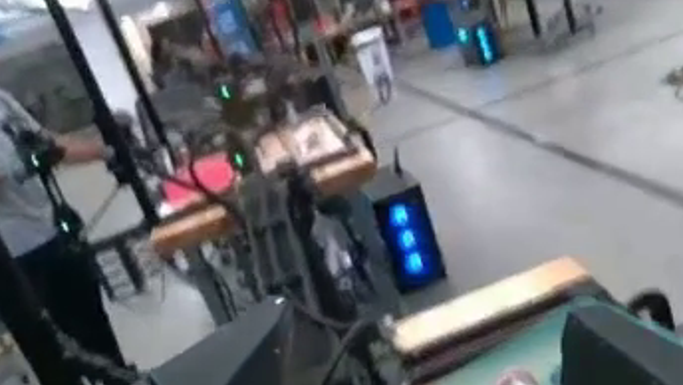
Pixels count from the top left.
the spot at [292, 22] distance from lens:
574 centimeters
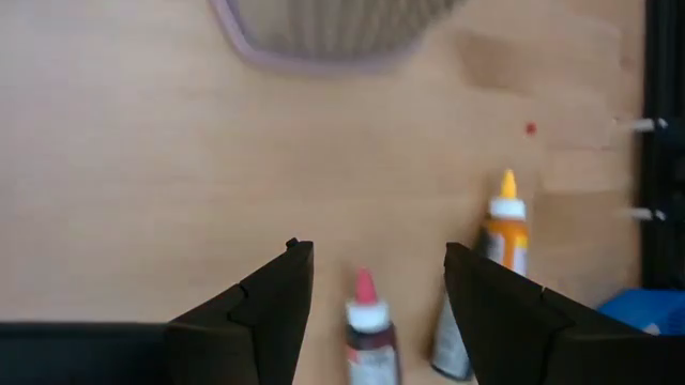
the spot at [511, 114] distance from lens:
32 centimeters
